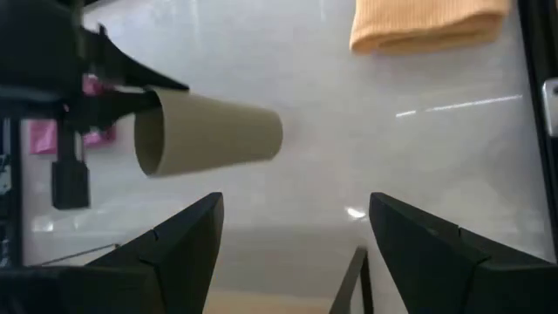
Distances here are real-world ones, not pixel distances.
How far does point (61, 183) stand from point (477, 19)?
373mm

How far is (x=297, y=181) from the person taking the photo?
0.363 meters

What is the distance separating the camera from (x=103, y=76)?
20.8 cm

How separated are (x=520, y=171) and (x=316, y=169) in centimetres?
20.5

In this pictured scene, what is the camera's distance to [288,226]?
1.201 ft

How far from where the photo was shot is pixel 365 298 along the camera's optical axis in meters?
0.328

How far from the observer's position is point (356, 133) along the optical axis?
1.107ft

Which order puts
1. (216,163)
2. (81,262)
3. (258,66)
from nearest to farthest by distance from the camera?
(216,163) < (258,66) < (81,262)

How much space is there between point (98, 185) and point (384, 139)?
0.478m

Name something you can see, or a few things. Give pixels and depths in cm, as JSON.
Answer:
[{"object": "cup", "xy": [209, 131], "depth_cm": 23.2}]

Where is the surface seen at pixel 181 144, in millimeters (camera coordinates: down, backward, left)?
(-8, -211, 71)

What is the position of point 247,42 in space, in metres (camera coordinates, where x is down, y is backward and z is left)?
(-0.158, -0.396, 0.042)

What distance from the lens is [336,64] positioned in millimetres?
349

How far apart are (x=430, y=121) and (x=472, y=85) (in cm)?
5.3

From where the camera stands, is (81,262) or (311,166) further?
(81,262)

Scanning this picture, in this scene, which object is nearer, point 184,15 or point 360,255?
point 360,255

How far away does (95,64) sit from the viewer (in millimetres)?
198

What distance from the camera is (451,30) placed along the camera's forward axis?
28.2 centimetres
